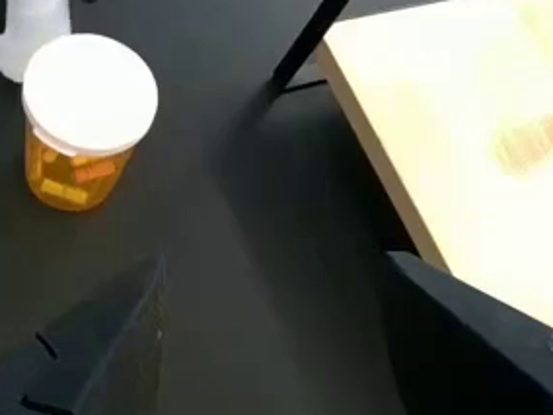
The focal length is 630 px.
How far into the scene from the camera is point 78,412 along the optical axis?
6.0 centimetres

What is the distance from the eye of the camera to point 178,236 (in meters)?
0.27

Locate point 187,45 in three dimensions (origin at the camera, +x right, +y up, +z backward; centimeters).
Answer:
(-4.4, 8.1, -31.1)

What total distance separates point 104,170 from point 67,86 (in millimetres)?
33

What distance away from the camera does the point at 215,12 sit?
0.33m

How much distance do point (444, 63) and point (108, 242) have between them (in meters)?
0.18

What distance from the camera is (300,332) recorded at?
0.910ft

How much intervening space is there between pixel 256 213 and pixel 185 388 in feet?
0.28

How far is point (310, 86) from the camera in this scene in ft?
1.08

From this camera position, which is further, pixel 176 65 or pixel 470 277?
pixel 176 65

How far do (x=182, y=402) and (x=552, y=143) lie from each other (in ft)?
0.70

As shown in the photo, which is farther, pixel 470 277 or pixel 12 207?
pixel 470 277

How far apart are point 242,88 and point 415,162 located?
9.3cm

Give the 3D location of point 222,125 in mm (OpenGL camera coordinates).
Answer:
(-26, 39, -301)

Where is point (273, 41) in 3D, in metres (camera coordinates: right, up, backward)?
(-0.002, 0.087, -0.333)

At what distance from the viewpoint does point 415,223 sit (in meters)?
0.27

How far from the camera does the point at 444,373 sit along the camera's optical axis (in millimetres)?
85

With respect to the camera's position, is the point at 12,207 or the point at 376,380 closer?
the point at 12,207

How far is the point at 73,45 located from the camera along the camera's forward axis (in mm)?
210

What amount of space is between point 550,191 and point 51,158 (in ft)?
0.74

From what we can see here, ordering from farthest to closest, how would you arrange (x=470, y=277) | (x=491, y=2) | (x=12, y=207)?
(x=491, y=2)
(x=470, y=277)
(x=12, y=207)

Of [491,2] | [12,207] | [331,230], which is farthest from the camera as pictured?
[491,2]

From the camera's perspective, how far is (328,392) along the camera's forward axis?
0.27m
